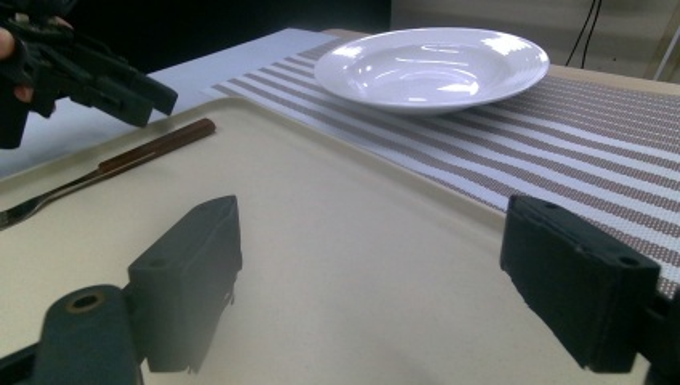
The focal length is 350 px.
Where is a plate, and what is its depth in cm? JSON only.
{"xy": [429, 71], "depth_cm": 37.0}
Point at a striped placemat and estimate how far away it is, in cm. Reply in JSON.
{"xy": [573, 145], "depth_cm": 25.6}
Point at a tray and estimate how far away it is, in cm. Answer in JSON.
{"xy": [379, 300], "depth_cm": 16.6}
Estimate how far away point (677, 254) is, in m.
0.173
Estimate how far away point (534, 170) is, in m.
0.235
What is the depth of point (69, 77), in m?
0.243
